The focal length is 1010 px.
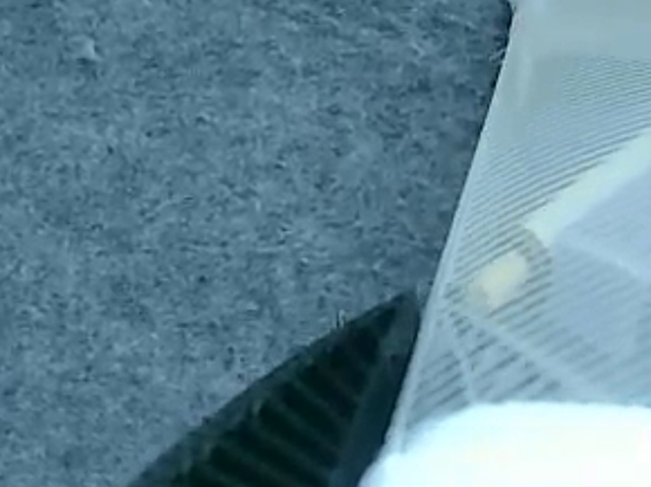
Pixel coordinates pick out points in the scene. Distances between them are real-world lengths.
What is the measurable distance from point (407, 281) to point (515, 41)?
0.071 metres

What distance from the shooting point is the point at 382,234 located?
27.0cm

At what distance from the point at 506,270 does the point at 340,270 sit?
0.046 m

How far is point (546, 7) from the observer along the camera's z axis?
26.5cm

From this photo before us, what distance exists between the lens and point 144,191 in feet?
0.928

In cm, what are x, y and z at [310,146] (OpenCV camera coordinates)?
(-0.4, -2.6, 27.6)

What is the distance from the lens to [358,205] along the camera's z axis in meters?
0.272

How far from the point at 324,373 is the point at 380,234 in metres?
0.150

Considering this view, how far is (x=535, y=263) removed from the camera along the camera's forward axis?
25.0 centimetres

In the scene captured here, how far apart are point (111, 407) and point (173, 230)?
0.160 feet

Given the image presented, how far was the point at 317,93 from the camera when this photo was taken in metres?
0.277

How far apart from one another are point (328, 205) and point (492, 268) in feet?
0.163

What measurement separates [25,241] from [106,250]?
2.2 cm

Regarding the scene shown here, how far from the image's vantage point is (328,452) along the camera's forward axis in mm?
109

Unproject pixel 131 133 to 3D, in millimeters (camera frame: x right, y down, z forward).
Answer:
(-53, -30, 285)

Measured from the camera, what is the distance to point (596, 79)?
0.819 ft

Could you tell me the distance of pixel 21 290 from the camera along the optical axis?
286 mm

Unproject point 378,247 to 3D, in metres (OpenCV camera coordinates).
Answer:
(0.014, 0.001, 0.270)
